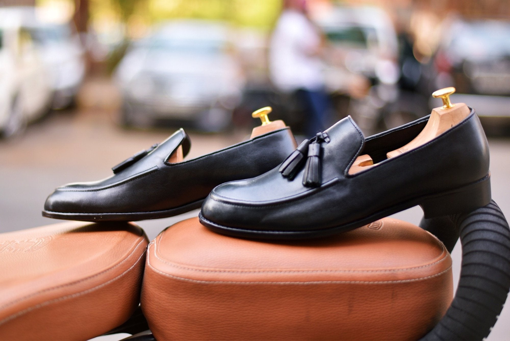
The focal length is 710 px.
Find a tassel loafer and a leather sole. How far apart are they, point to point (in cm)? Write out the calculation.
Tassel loafer: at (362, 189), depth ≈ 66.0 cm
Leather sole: at (426, 203), depth ≈ 68.1 cm
Offset in the image plane ≈ 6.7 cm
Depth offset = 68.1 - 66.0 = 2.1 cm
Straight-line distance = sqrt(offset in the image plane^2 + depth offset^2) = sqrt(6.7^2 + 2.1^2) = 7.0 cm
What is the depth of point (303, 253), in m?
0.665
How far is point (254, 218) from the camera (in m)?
0.670
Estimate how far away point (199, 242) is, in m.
0.686
